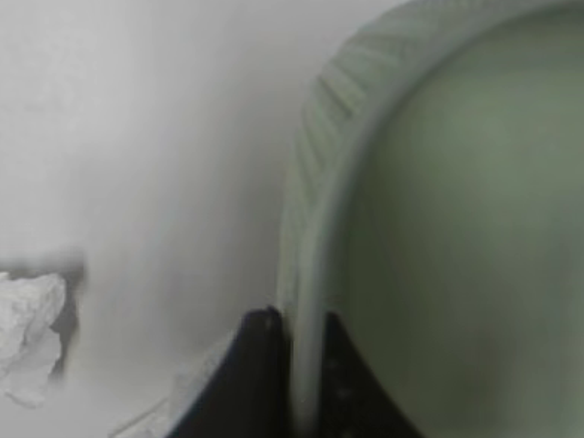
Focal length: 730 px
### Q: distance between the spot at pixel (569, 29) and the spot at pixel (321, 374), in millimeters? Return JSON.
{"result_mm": 116}

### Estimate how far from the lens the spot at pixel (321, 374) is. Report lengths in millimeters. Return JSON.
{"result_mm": 97}

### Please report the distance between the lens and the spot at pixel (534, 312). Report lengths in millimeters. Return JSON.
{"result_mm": 188}

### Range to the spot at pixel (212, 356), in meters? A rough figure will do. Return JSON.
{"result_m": 0.26}

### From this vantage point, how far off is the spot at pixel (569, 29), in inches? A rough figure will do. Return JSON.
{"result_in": 7}

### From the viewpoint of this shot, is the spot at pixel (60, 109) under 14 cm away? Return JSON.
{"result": false}

